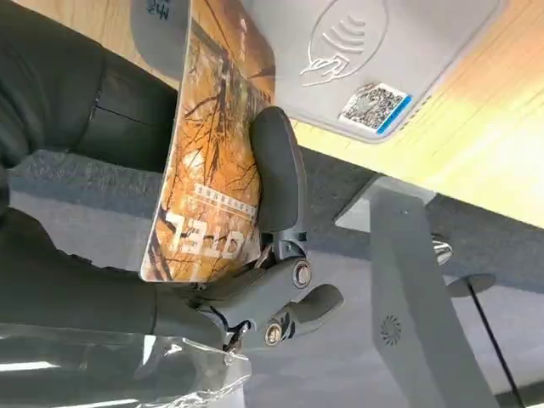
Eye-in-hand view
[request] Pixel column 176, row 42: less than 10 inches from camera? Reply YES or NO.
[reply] YES
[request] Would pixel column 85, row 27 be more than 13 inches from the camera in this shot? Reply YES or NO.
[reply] NO
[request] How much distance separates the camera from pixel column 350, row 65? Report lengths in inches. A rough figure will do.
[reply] From the lens, pixel column 350, row 65 is about 6 inches away.
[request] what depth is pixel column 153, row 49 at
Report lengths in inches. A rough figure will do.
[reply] From where the picture was taken, pixel column 153, row 49 is about 6 inches away.
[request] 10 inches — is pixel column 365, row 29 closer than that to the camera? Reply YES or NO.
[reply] YES
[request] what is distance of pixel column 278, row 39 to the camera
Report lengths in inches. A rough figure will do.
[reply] The distance between the camera and pixel column 278, row 39 comes out to 5 inches.
